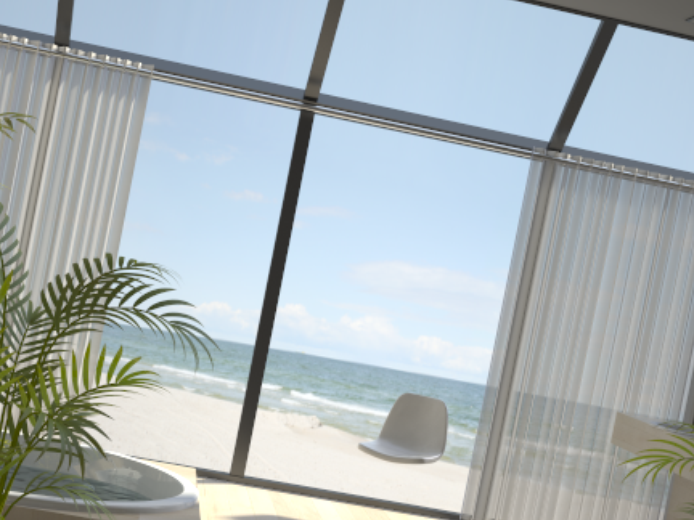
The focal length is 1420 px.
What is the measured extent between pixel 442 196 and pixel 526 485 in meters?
10.5

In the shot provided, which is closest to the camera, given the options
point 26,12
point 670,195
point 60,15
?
point 60,15

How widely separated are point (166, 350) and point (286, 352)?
151 cm

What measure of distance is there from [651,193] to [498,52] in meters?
10.5

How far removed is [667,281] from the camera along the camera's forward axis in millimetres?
7856

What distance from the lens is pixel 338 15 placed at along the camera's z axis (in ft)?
23.9

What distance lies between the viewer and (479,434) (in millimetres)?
7740

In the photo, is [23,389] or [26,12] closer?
[23,389]

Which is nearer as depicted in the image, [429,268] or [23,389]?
[23,389]

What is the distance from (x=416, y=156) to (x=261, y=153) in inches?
77.5

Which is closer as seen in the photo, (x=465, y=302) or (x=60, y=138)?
(x=60, y=138)

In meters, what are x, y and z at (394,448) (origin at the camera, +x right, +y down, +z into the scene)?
(0.25, 0.98, 7.38)

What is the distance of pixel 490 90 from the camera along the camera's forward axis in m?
18.0

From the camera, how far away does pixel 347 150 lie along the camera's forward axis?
1802cm

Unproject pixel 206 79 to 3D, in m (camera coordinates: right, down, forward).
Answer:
(-0.75, -0.96, 7.60)

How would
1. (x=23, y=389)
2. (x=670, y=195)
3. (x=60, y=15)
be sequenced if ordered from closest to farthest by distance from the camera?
(x=23, y=389)
(x=60, y=15)
(x=670, y=195)

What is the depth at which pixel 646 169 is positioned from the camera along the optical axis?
312 inches

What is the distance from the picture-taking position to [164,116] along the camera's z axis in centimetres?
1771

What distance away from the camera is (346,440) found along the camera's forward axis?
59.1 ft

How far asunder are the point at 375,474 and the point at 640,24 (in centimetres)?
1153

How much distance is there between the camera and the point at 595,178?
778 centimetres

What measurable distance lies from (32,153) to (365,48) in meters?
11.0

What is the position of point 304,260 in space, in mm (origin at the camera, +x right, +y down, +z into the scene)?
(-536, 13, 18008)
